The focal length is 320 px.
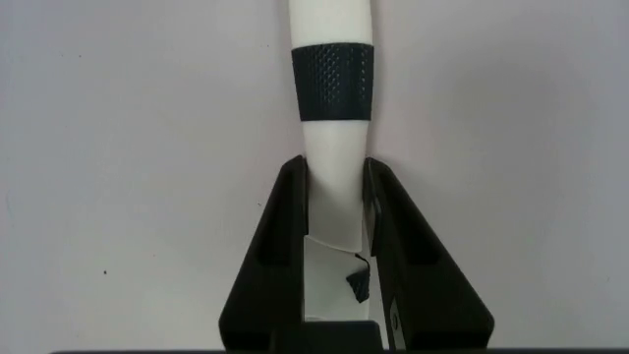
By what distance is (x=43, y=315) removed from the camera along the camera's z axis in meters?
0.147

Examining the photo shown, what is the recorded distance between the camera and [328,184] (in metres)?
0.118

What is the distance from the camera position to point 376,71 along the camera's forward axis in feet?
0.418

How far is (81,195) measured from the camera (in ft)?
0.444

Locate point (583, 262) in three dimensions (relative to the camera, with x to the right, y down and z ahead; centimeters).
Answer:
(11.6, 3.6, 13.6)

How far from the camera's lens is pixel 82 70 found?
0.414 feet

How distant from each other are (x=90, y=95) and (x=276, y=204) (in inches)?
3.62

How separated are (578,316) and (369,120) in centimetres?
12.7

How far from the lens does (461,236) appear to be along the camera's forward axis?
136 mm

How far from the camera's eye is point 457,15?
0.397ft

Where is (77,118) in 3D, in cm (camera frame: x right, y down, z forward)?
(-9.5, -2.4, 12.9)

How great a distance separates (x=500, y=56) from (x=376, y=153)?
59 mm

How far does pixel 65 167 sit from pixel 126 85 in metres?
0.044

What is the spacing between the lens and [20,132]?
0.427 ft
